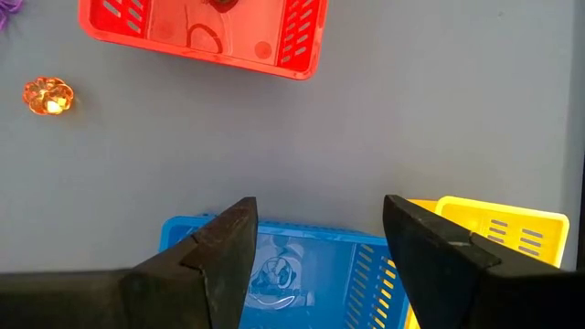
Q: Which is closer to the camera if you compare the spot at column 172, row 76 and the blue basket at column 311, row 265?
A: the spot at column 172, row 76
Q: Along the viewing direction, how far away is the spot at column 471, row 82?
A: 247 mm
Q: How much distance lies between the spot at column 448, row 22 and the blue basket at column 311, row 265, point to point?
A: 222 mm
